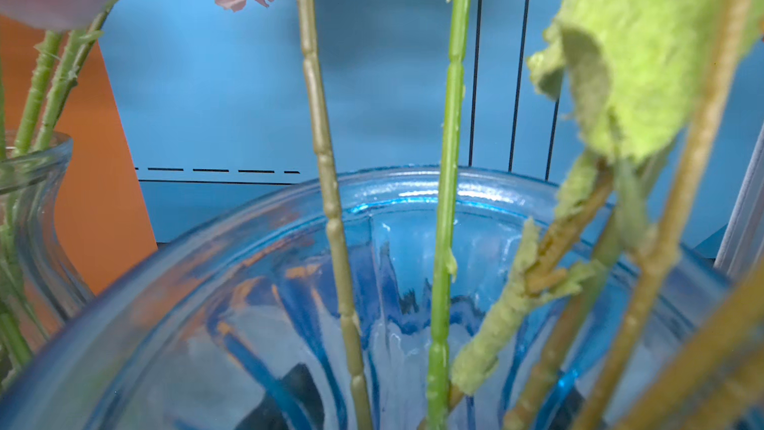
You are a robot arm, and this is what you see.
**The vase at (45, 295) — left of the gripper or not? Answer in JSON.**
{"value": true}

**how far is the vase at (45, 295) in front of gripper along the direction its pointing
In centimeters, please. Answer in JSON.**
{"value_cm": 6.1}

